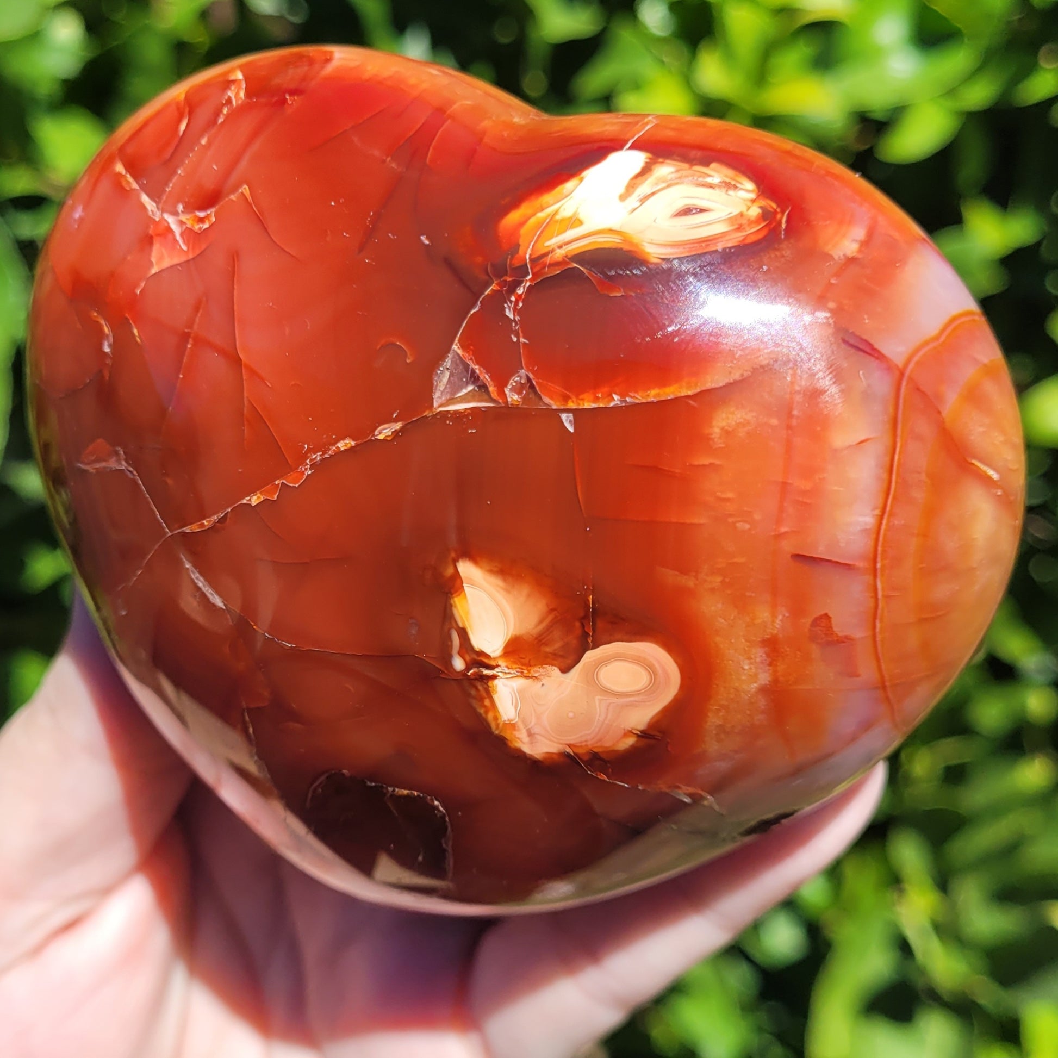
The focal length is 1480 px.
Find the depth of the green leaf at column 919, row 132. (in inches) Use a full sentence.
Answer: The estimated depth of the green leaf at column 919, row 132 from the camera is 19.3 inches.
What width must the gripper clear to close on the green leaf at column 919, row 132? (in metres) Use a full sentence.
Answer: From the image, the width of the green leaf at column 919, row 132 is estimated at 0.017 metres.
